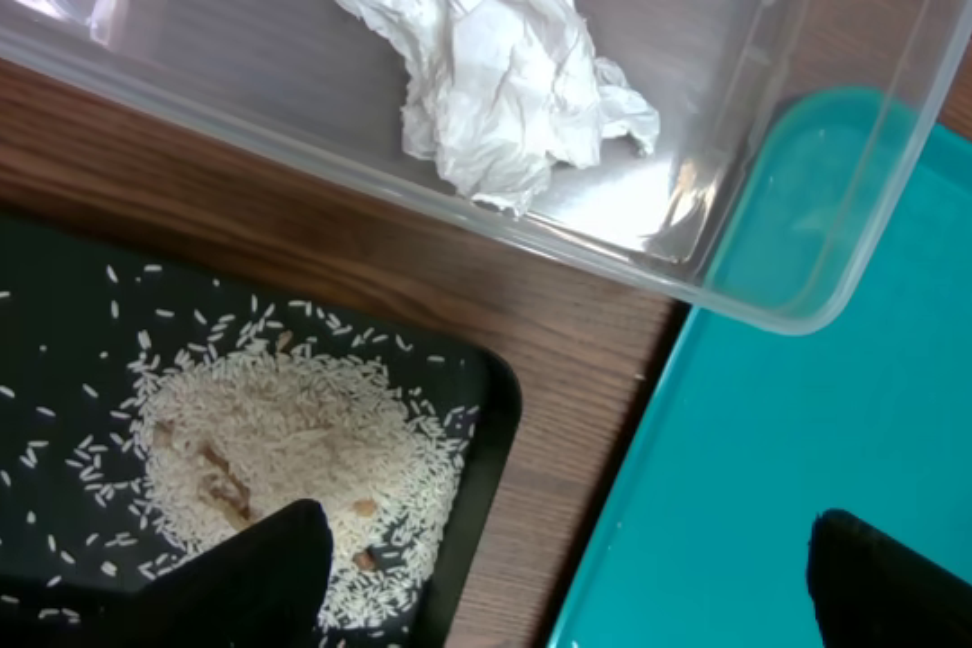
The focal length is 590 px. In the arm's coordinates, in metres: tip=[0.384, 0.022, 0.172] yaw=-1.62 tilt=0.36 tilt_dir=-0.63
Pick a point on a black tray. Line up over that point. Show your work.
Black tray: pixel (56, 326)
Where the gripper would land: (490, 340)
Offset right in the image ≈ -0.170 m
Offset up in the image ≈ 0.011 m
Image right, in the arm's axes = (cos(yaw), sin(yaw)) = (cos(-1.62), sin(-1.62)) = (-0.049, -0.999)
Image up, in the arm's axes = (-sin(yaw), cos(yaw)) = (0.999, -0.049)
Move = offset right × image right + offset up × image up = -0.170 × (-0.049, -0.999) + 0.011 × (0.999, -0.049) = (0.019, 0.169) m
Target = tip + move = (0.384, 0.022) + (0.019, 0.169) = (0.403, 0.191) m
Length of the move = √(0.019² + 0.169²) = 0.170 m
Lined up before the move (within 0.02 m)? 0.170 ≥ 0.02, so no
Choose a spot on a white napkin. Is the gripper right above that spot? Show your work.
White napkin: pixel (517, 107)
Where the gripper would land: (490, 340)
Offset right in the image ≈ 0.007 m
Offset up in the image ≈ 0.093 m
Image right, in the arm's axes = (cos(yaw), sin(yaw)) = (cos(-1.62), sin(-1.62)) = (-0.049, -0.999)
Image up, in the arm's axes = (-sin(yaw), cos(yaw)) = (0.999, -0.049)
Move = offset right × image right + offset up × image up = 0.007 × (-0.049, -0.999) + 0.093 × (0.999, -0.049) = (0.093, -0.012) m
Target = tip + move = (0.384, 0.022) + (0.093, -0.012) = (0.477, 0.010) m
Length of the move = √(0.093² + (-0.012)²) = 0.094 m
Lined up (within 0.02 m)? 0.094 ≥ 0.02, so no
